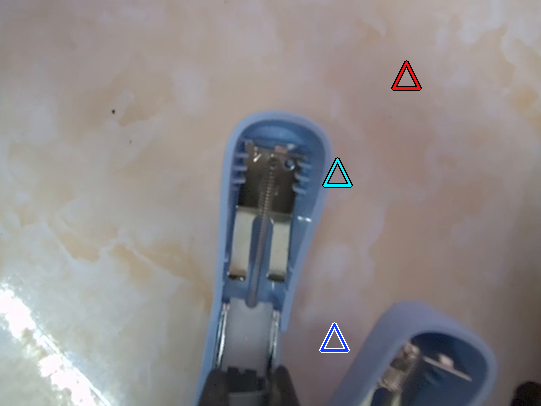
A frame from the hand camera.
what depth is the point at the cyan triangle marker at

approx. 131 millimeters

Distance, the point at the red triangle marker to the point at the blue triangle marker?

approx. 95 millimeters

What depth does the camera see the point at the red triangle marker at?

approx. 139 millimeters

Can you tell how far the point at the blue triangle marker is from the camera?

approx. 126 millimeters

